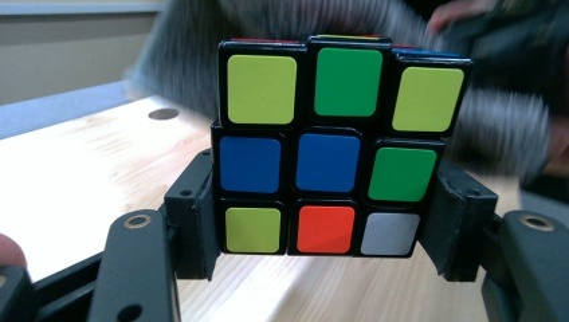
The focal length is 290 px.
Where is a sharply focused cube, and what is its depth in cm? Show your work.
Position in the image: (329, 154)
Opposite edges: (212, 142), (443, 148)
Size in the image = √((443 − 212)² + (148 − 142)²) = 231 px
True size ≈ 6.1 cm
Depth = focal length × true size / size in the image = 290 × 6.1 / 231 = 7.7 cm
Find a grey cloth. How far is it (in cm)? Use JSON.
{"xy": [497, 128], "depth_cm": 14.3}
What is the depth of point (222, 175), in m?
0.081
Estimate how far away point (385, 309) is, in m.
0.218
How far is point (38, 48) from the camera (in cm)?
125.3
